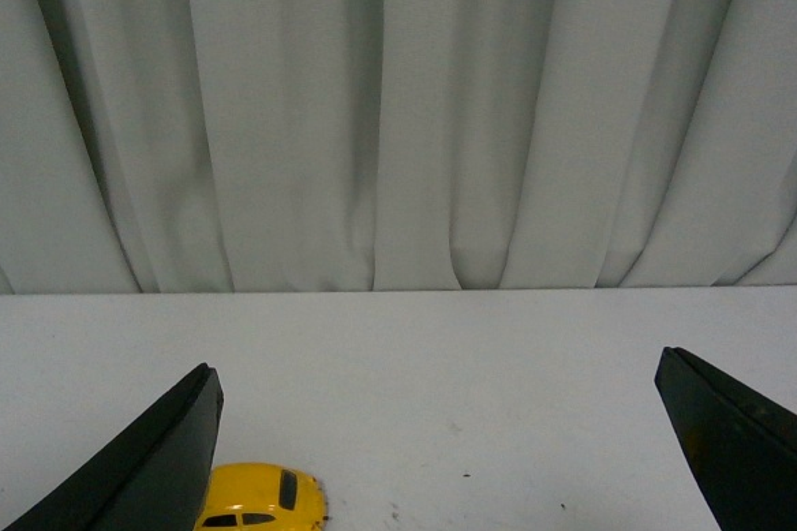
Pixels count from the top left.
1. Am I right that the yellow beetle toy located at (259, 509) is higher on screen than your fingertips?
No.
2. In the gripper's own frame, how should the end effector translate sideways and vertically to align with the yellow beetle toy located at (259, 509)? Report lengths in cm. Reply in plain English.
In the gripper frame, pointing the fingers straight at the yellow beetle toy located at (259, 509) calls for a shift of 7.1 cm to the left and 20.9 cm down.
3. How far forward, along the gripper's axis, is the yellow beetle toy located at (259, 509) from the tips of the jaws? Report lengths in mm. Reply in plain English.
The gripper's remaining advance to be level with the yellow beetle toy located at (259, 509) is 111 mm.
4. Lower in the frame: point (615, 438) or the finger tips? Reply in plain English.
Point (615, 438) is lower in the frame.
